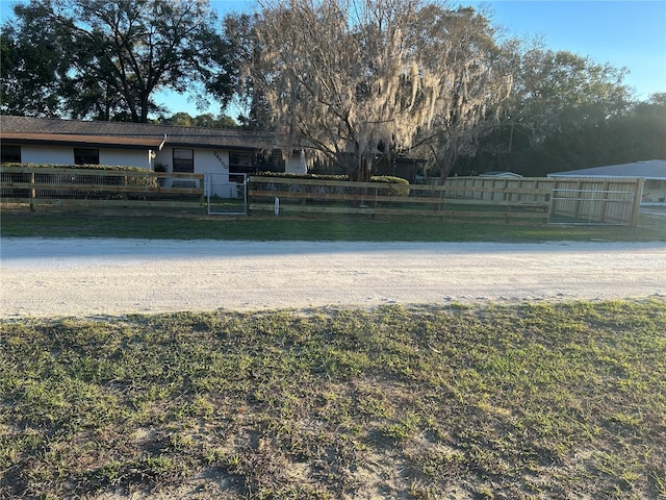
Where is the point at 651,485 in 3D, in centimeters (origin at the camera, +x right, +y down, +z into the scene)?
(173, 128, 243)

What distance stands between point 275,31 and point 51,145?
39.4ft

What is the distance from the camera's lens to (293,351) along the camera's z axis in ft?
12.5

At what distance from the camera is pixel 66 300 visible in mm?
4816

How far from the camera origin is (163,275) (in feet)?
20.0

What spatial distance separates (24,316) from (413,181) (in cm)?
2697

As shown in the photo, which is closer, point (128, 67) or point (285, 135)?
point (285, 135)

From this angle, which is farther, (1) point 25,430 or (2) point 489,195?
(2) point 489,195

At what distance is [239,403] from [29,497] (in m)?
1.20

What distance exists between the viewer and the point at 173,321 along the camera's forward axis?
4.29m

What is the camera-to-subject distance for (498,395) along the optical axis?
3.24 meters

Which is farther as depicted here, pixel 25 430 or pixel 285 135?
pixel 285 135

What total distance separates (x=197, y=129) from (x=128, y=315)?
23.3 m

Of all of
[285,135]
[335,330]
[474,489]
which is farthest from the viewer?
[285,135]

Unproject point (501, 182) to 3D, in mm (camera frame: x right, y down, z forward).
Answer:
(9657, -3857, 25656)

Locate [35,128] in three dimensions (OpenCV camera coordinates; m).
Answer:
(-14.85, -6.06, 22.31)

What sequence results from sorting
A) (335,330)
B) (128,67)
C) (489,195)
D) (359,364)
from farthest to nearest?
(128,67)
(489,195)
(335,330)
(359,364)

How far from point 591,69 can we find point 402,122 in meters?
31.7

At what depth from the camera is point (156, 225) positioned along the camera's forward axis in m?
10.9

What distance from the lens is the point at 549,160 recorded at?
39.6 metres

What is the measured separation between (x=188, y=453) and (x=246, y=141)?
22922 millimetres

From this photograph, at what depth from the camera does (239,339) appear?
13.1ft

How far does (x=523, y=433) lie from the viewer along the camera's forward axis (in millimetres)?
2812
